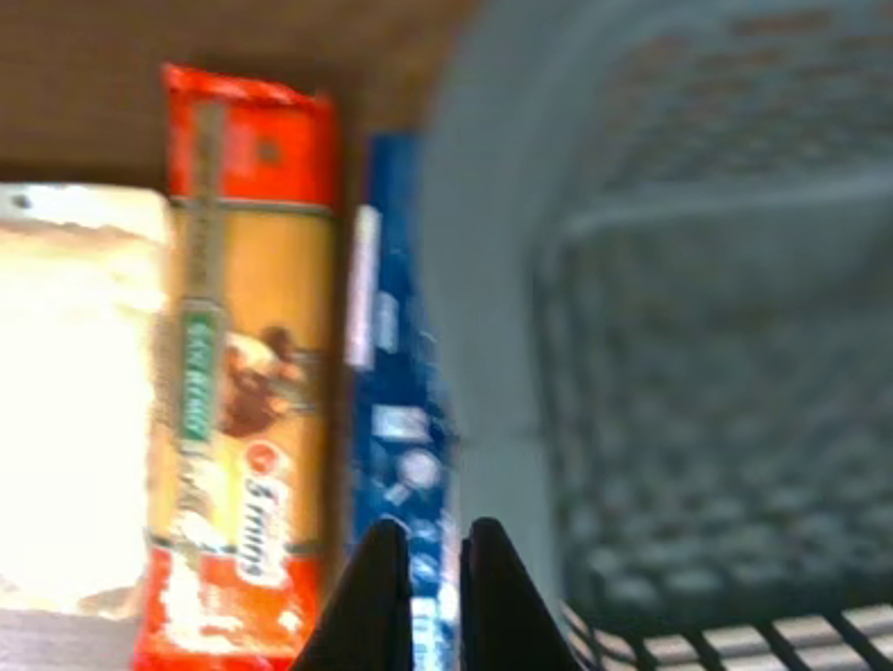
Q: I need the offset from my fingertips to the package near [230, 597] along my own left/right, up/down and forward/back axes.
A: Left: 4.8 in / down: 9.4 in / forward: 8.1 in.
